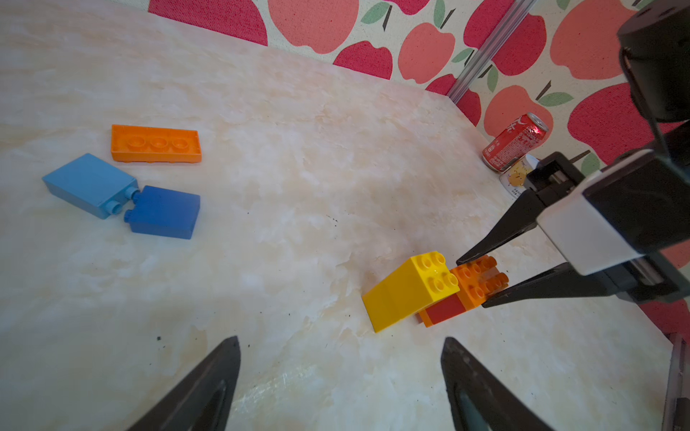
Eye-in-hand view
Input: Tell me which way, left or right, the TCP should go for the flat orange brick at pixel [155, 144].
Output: Left.
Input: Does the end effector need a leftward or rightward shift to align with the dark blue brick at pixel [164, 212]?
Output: Left.
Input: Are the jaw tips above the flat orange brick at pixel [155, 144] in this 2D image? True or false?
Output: False.
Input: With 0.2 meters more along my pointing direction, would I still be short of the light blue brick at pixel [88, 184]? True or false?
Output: False.
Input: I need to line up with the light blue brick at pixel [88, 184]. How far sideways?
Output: 17.9 centimeters to the left.
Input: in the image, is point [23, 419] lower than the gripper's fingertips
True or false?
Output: True.
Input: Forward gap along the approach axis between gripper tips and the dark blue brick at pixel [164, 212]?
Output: 10.0 centimeters.
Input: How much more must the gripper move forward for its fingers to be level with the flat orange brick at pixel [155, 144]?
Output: 15.5 centimeters.
